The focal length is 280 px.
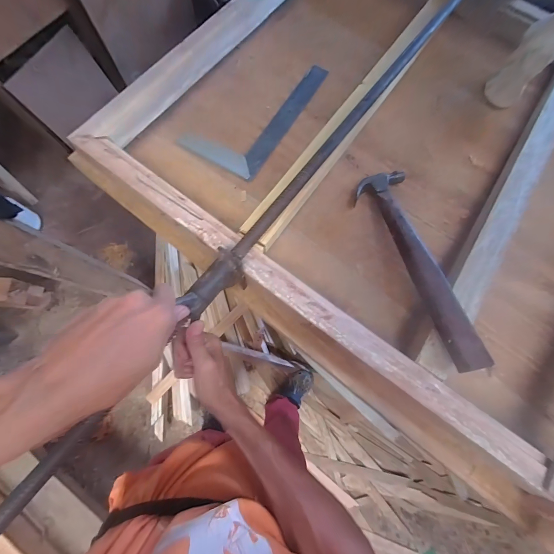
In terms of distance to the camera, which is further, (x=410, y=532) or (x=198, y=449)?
(x=410, y=532)

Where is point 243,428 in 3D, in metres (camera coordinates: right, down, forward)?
(-0.043, 0.193, 0.351)

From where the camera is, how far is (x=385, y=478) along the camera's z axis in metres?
1.293

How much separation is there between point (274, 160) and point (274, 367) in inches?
43.48

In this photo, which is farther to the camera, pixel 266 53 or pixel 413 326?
pixel 266 53

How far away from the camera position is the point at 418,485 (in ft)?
4.269

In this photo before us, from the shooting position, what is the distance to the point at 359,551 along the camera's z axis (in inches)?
12.29

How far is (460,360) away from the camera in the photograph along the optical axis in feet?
1.067

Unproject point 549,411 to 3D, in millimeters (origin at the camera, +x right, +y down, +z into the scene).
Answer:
(392, 194, 397)

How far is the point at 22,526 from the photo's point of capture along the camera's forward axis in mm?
841

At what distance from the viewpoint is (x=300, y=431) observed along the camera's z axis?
1.356m

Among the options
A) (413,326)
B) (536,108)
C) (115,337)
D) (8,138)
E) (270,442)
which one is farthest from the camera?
(8,138)

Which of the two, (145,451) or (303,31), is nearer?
(303,31)

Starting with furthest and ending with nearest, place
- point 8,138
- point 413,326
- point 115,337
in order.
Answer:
point 8,138 → point 413,326 → point 115,337

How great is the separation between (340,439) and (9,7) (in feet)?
8.102

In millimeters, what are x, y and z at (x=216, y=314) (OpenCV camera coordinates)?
(-279, 175, 1283)

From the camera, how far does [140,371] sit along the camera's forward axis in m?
0.225

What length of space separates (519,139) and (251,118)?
50.5 cm

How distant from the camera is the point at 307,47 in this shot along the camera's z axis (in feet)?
1.934

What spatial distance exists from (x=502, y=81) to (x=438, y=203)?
286 millimetres

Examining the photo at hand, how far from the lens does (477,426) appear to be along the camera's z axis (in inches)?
13.03

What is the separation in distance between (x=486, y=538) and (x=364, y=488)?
590mm

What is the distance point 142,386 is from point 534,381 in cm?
148.0
